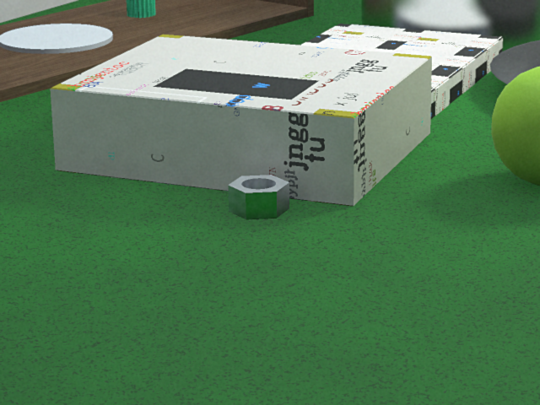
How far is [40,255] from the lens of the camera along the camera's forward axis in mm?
831

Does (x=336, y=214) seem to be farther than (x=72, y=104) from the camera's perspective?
No

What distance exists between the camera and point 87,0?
150.7 cm

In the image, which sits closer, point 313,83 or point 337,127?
point 337,127

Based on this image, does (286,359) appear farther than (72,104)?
No

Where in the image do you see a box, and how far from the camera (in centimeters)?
(245,116), 90.9 centimeters

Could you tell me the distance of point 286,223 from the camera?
0.875 meters

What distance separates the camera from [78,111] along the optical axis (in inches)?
37.57

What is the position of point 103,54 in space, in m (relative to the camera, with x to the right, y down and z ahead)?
(-0.140, -0.125, 1.245)

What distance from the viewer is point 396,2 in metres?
1.278

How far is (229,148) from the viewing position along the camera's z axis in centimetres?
92.1

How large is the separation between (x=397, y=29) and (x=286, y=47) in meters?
0.233

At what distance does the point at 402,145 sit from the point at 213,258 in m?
0.212

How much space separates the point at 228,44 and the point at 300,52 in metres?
0.059

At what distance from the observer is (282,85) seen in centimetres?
95.4

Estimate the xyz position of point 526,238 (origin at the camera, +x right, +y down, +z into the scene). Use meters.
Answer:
(0.146, 0.020, 0.846)

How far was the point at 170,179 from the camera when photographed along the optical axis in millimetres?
944

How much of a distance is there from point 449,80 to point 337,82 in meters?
0.174

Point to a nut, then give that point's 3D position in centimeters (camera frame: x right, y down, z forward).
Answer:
(258, 197), at (-0.7, -0.3, 87.7)
